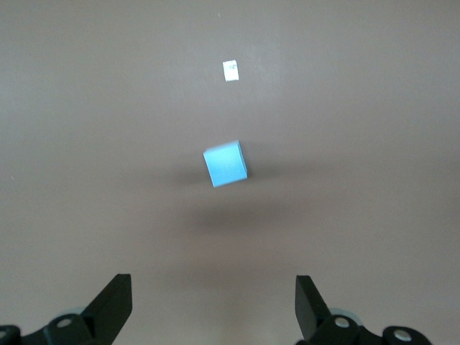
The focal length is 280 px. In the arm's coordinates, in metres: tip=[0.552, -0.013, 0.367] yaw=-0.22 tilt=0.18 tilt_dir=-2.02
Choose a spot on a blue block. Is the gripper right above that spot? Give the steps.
Blue block: pixel (224, 158)
Spot straight below the gripper: (233, 164)
Gap right in the image ≈ -0.015 m
Gap up in the image ≈ 0.010 m
Image right, in the arm's axes = (cos(yaw), sin(yaw)) = (cos(-0.22), sin(-0.22)) = (0.976, -0.218)
Image up, in the arm's axes = (-sin(yaw), cos(yaw)) = (0.218, 0.976)
Move = gap right × image right + gap up × image up = -0.015 × (0.976, -0.218) + 0.010 × (0.218, 0.976) = (-0.012, 0.013) m
New position = tip + move = (0.552, -0.013) + (-0.012, 0.013) = (0.540, 0.000) m
Distance to move = √((-0.012)² + 0.013²) = 0.018 m
Lined up (within 0.02 m)? 0.018 < 0.02, so yes
